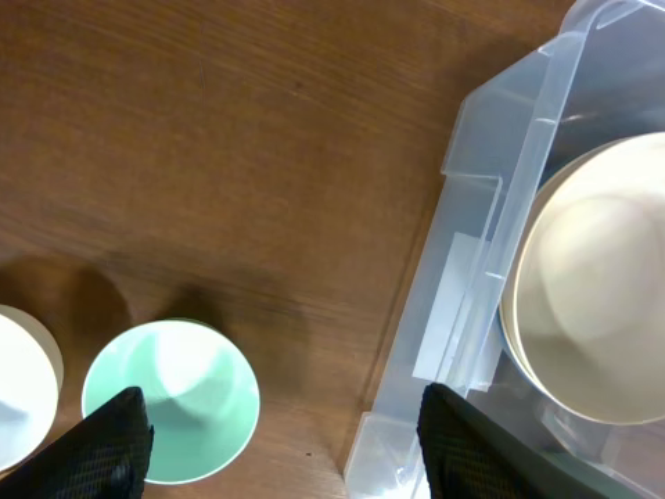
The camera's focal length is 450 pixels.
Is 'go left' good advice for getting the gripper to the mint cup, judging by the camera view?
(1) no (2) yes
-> 2
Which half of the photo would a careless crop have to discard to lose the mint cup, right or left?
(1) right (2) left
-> 2
